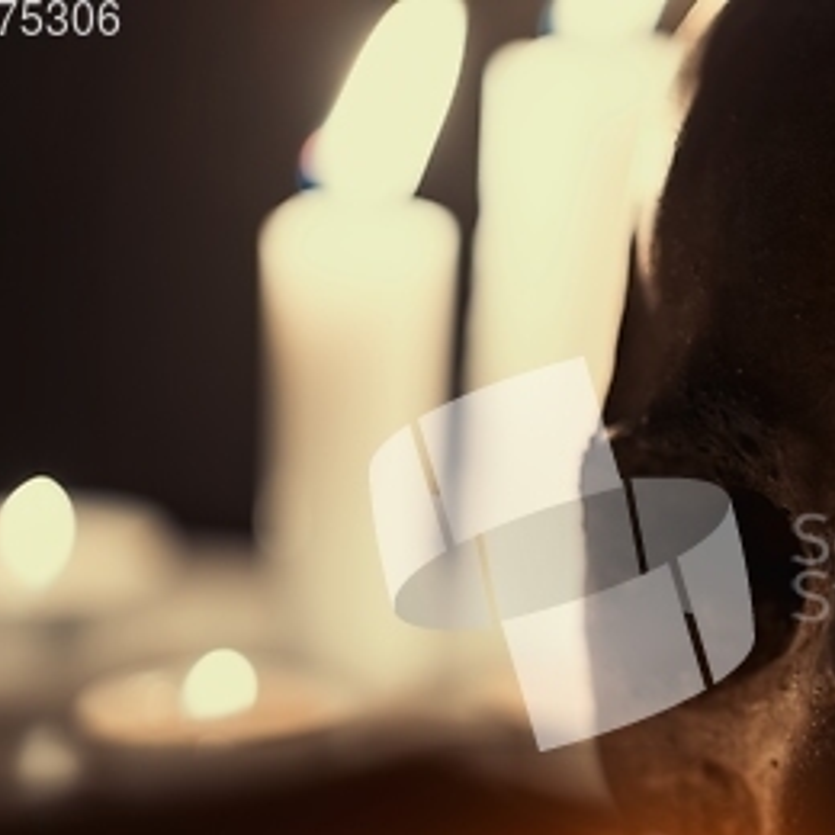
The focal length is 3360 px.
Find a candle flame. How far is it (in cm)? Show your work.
Pixel: (36, 531)
Edge pixels: (33, 589), (40, 476)
Apparent size = √((40 − 33)² + (589 − 476)²) = 113 px
Real size ≈ 1.5 cm
Depth = focal length × real size / apparent size = 3360 × 1.5 / 113 = 44.6 cm
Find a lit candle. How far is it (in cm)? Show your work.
Pixel: (203, 711)
Edge pixels: (78, 724), (348, 698)
Apparent size = √((348 − 78)² + (724 − 698)²) = 271 px
Real size ≈ 3.9 cm
Depth = focal length × real size / apparent size = 3360 × 3.9 / 271 = 48.4 cm
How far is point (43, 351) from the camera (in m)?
0.440
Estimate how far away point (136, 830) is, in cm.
46.7
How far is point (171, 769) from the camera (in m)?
0.481
